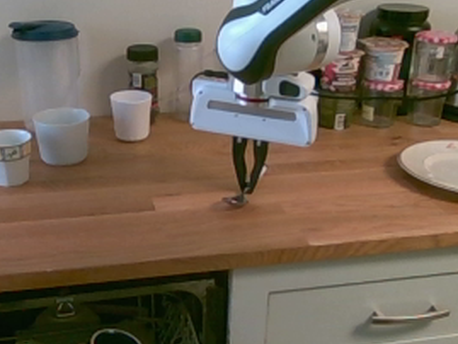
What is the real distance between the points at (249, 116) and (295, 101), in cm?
8.0
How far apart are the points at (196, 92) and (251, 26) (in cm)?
23.9
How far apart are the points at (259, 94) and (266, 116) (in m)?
0.05
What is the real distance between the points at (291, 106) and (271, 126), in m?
0.05
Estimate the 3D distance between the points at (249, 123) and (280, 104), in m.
0.06
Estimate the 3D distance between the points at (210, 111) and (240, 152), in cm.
8.3
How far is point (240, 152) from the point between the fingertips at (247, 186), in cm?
6.6
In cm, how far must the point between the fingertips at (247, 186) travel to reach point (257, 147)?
7.9
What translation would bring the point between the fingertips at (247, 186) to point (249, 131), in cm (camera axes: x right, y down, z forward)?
-0.5, -8.4, -6.3
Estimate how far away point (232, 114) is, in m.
1.07
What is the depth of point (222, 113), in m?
1.07
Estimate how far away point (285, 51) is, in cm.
86.8
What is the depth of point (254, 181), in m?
1.11
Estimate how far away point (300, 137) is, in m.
1.04
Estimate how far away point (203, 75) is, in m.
1.07
